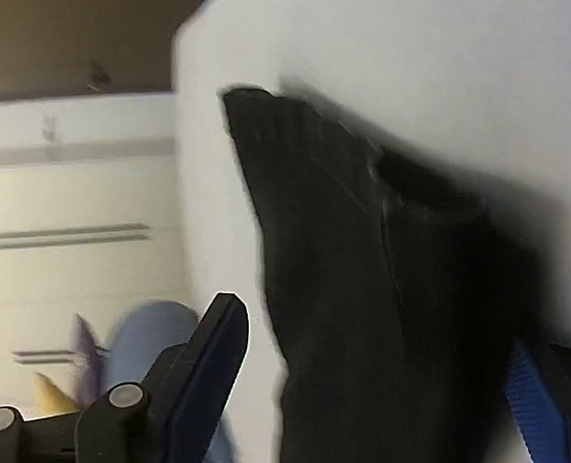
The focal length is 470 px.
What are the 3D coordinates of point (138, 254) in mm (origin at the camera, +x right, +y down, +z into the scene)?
(-928, 150, 2834)

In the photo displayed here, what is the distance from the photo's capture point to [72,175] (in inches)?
104.65

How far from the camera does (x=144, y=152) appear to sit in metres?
2.943

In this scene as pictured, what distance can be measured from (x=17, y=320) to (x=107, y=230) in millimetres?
876

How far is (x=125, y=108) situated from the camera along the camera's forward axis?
2.916m

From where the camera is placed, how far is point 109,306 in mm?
2798

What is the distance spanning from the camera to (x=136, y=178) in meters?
2.806

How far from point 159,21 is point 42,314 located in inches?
79.89

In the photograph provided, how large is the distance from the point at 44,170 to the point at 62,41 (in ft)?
2.832

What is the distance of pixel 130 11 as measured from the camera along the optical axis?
9.108ft

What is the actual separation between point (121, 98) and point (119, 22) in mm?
516

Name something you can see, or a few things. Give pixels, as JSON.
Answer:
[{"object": "pants", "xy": [380, 300]}]

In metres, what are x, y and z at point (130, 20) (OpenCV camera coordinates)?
(-1.089, -1.367, 2.792)

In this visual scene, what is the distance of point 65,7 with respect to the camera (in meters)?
2.634

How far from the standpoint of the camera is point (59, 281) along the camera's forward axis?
8.817ft
